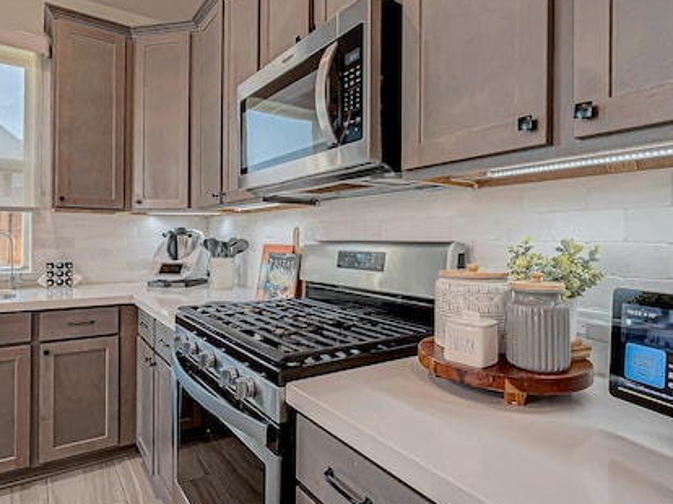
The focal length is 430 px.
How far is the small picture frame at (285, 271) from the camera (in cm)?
206.2
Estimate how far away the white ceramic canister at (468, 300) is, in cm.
94.7
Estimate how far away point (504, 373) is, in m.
0.832
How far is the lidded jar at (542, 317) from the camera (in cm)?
83.3
